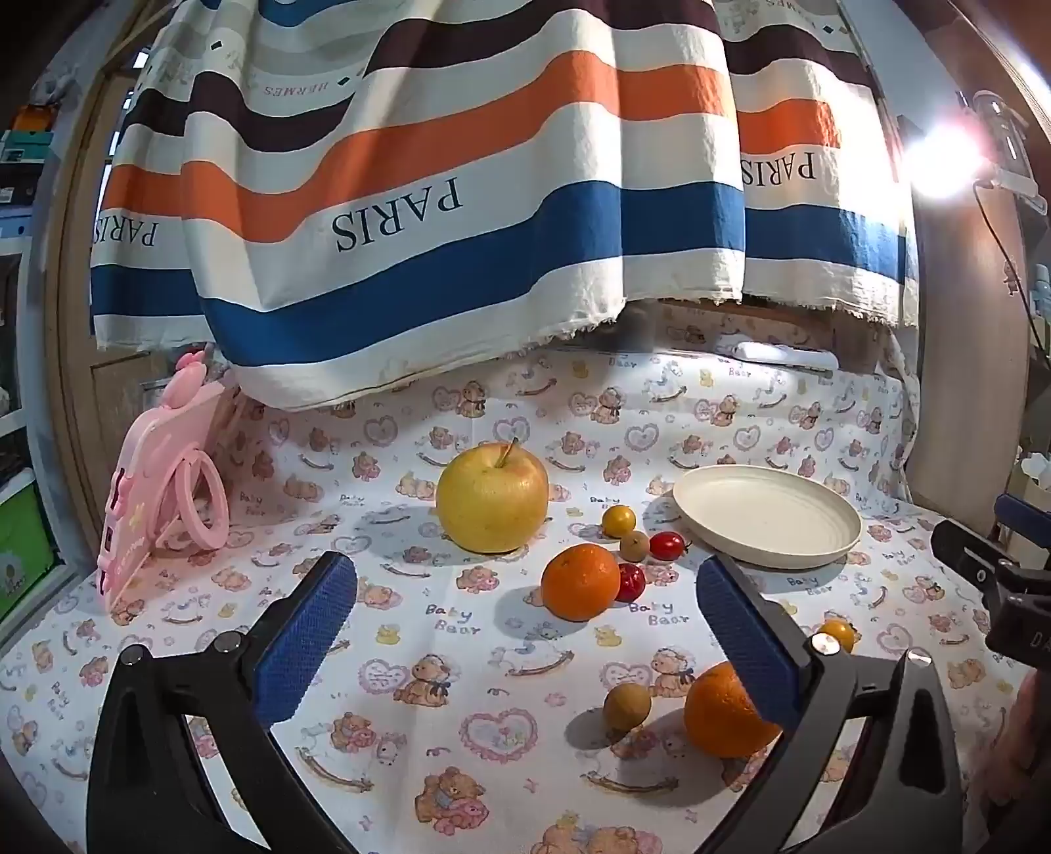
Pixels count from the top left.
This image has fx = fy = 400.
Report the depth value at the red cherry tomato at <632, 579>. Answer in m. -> roughly 0.246 m
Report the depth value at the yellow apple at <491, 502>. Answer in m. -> roughly 0.282 m
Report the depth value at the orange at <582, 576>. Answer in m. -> roughly 0.221 m
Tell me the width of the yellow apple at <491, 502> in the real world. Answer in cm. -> roughly 8.5 cm
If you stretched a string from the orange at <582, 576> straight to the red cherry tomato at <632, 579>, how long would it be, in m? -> roughly 0.047 m
